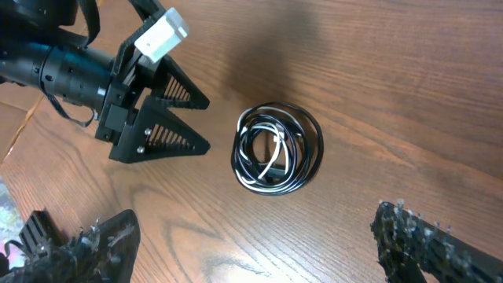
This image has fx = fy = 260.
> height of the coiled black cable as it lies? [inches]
1.1
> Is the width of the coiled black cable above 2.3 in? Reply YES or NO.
YES
